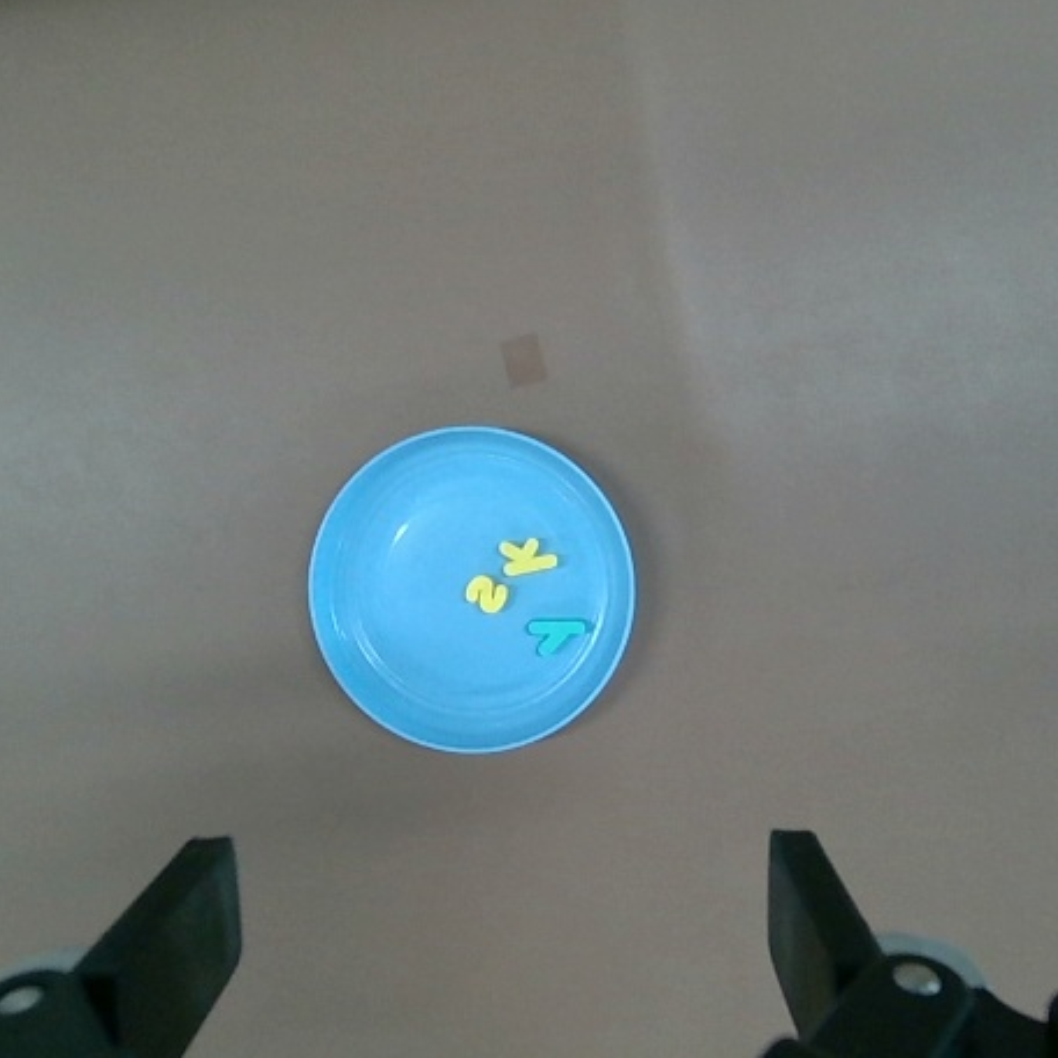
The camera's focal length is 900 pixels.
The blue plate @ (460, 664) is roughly 19.7 cm across.
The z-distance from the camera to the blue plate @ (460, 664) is 56.3 cm.
